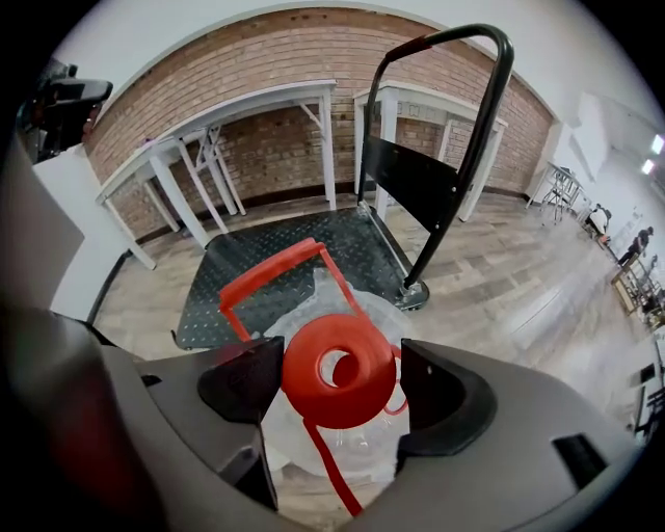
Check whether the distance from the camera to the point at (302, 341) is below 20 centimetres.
Yes
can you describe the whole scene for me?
a wide fisheye view looks out over gripper jaws closed around the red top of a clear plastic container. behind it there's a black platform cart with a tall push handle, and white tables stand along a brick wall. the floor is light wood-look planks, and off to the right the room opens up with a few people and some equipment in the distance.
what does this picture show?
a gripper holding a clear plastic container with a red lid and handle, with a black platform cart just behind it in a room with a brick wall.
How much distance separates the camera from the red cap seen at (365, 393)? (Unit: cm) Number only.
7.1
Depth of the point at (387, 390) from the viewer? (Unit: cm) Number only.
7.1
